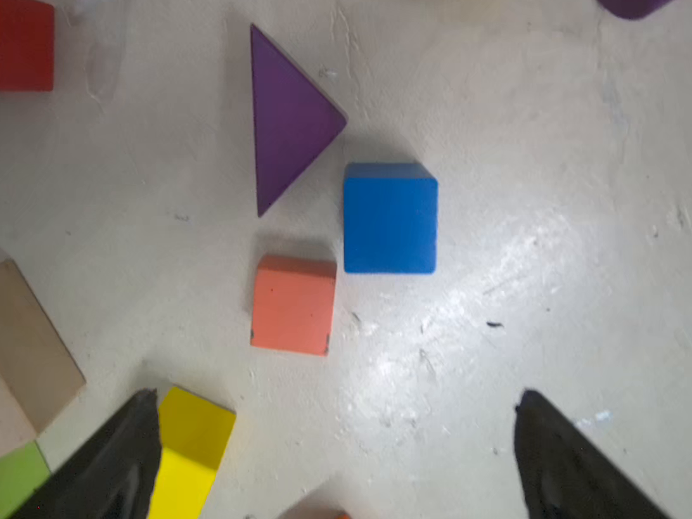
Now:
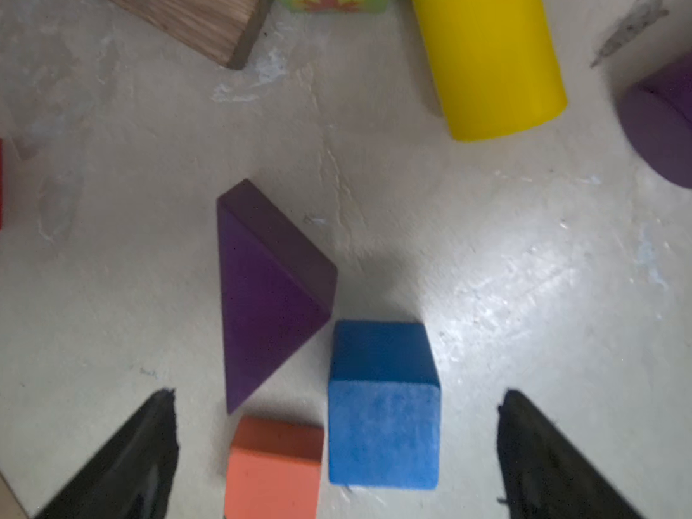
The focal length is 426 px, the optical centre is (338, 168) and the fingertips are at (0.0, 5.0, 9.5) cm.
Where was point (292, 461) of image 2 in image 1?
[311, 276]
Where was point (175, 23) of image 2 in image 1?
out of view
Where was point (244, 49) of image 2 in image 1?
out of view
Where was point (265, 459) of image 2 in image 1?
[288, 275]
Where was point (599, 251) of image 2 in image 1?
[570, 95]
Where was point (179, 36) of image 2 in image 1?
out of view
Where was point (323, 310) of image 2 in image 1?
[338, 120]
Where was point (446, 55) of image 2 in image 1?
out of view
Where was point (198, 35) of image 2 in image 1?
out of view
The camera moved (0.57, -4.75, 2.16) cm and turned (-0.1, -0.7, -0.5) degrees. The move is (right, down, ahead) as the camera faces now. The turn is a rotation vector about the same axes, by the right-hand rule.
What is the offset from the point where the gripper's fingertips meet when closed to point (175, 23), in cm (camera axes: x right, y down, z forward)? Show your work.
In image 1: out of view, so can't triangulate
Depth by eye: about 11.1 cm
Right of the camera: about -4.3 cm
Down from the camera: about -3.5 cm
From the fingertips = (right, down, depth) - fingertips = (-4.3, -3.5, 11.1) - (0.0, 5.0, 9.5) = (-4.3, -8.5, 1.6) cm
Between the fingers? no
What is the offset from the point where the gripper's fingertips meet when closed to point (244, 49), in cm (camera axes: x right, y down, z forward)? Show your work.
In image 1: out of view, so can't triangulate
Depth by eye: about 11.8 cm
Right of the camera: about -2.6 cm
Down from the camera: about -3.1 cm
From the fingertips = (right, down, depth) - fingertips = (-2.6, -3.1, 11.8) - (0.0, 5.0, 9.5) = (-2.6, -8.1, 2.3) cm
Between the fingers? no
